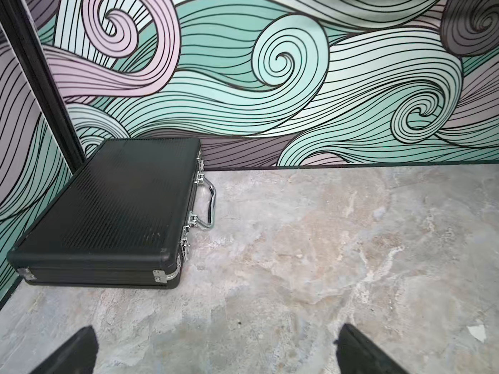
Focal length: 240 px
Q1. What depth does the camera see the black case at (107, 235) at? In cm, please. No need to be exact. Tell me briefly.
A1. The depth is 31 centimetres.

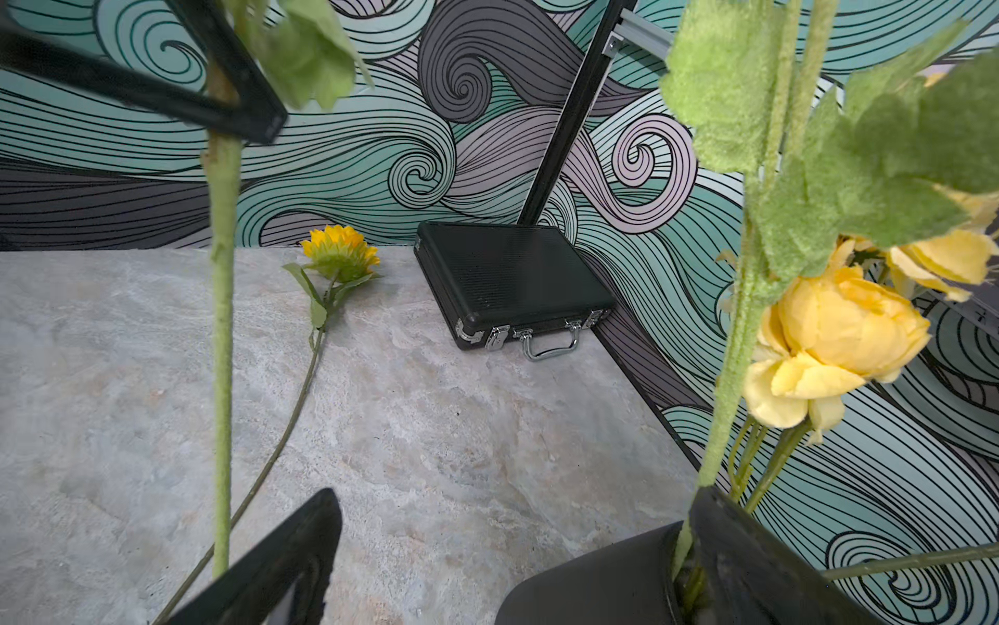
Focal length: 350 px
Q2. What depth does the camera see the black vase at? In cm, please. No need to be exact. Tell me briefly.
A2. The depth is 19 centimetres.

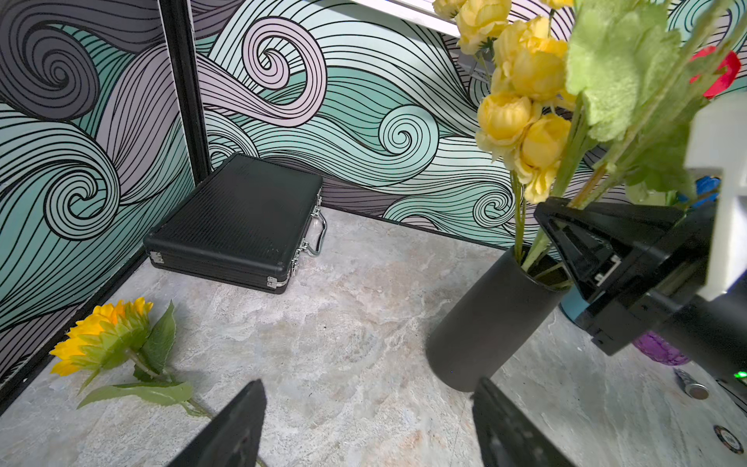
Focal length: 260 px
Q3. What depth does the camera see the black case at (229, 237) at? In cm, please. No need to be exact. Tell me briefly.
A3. The depth is 41 centimetres.

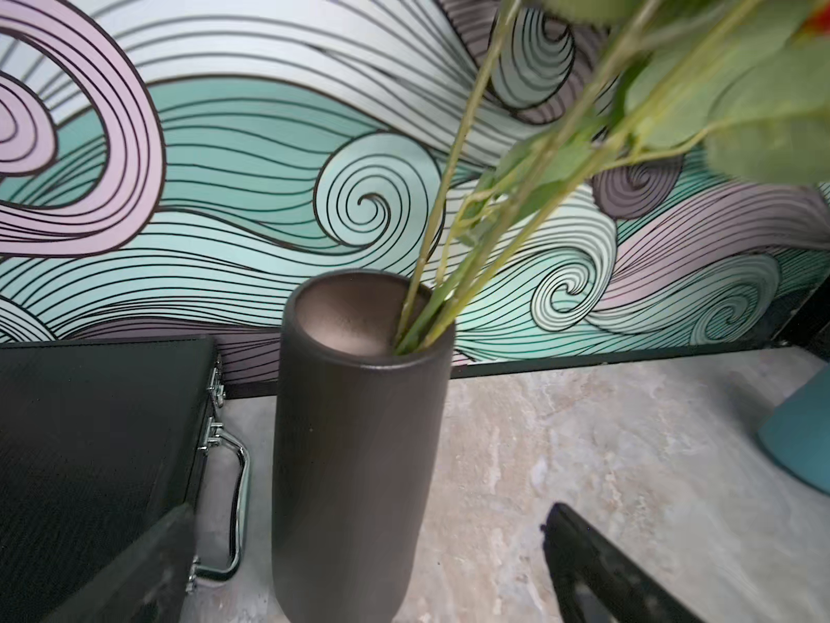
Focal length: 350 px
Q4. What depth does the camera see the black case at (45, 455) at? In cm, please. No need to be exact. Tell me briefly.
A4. The depth is 25 centimetres.

